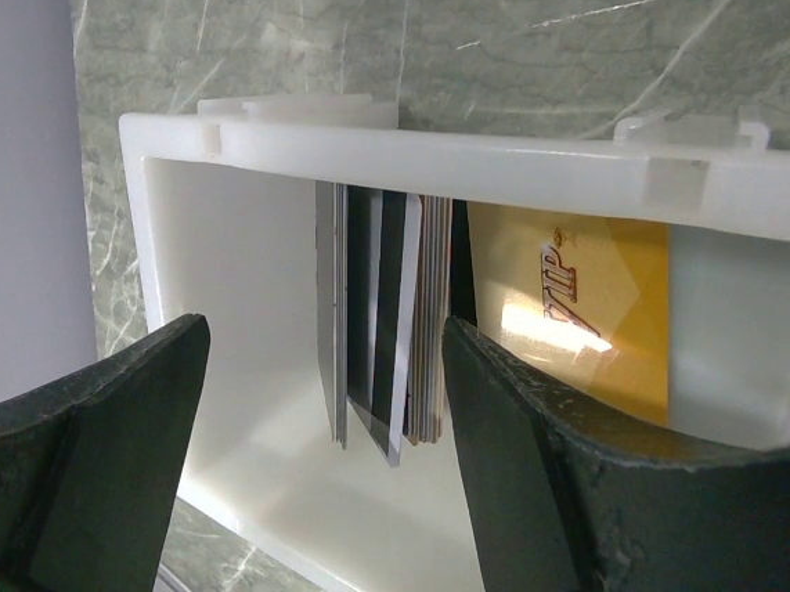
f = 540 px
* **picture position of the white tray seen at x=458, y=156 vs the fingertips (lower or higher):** higher
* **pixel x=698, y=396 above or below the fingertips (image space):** below
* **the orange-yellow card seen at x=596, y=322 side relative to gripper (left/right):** right
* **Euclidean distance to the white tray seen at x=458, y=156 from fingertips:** 7.0 cm
